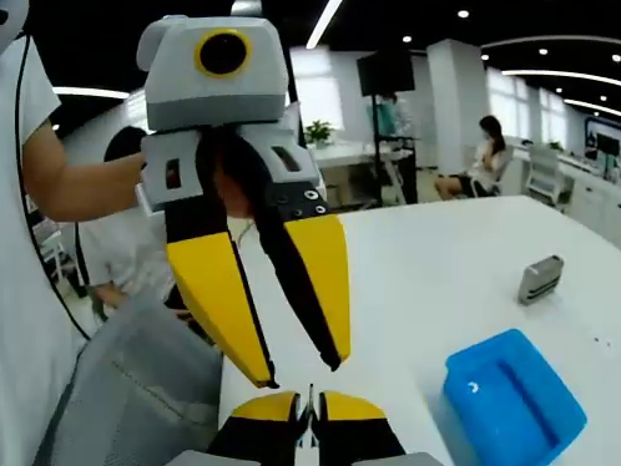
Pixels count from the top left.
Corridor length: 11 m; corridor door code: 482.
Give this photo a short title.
Yellow-jawed gripper in an office
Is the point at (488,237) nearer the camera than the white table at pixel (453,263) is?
no
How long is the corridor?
11 m
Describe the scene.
A hand-held gripper with yellow and black jaws is held over a white table in a bright office. A blue plastic tray and a small metallic object rest on the table. People are seated in the background, near desks and a potted plant.
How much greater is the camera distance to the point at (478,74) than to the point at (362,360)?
Roughly 271.3 cm farther from the camera.
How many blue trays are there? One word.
One
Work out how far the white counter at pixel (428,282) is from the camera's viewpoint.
44.3 cm.
